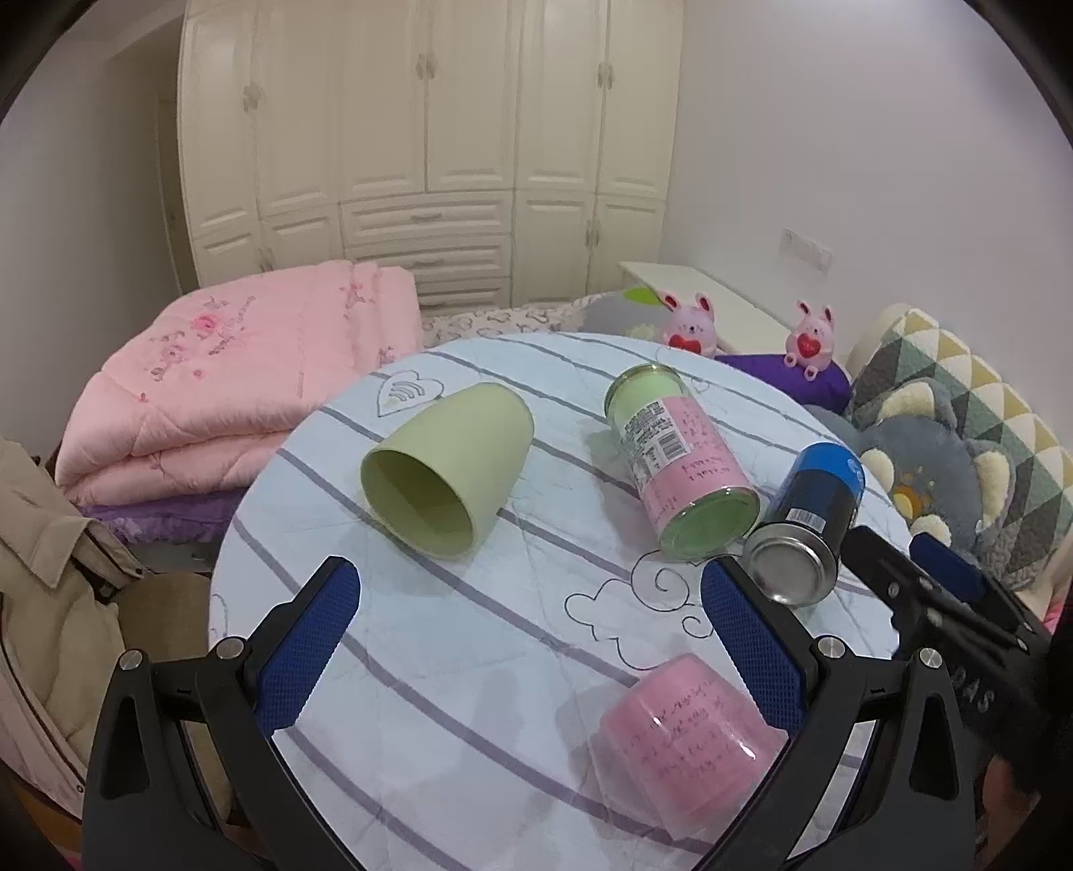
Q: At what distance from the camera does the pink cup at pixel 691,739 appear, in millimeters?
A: ~115 millimeters
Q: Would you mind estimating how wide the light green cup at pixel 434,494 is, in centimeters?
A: ~7.0 centimeters
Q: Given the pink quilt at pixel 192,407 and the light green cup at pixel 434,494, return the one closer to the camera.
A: the light green cup
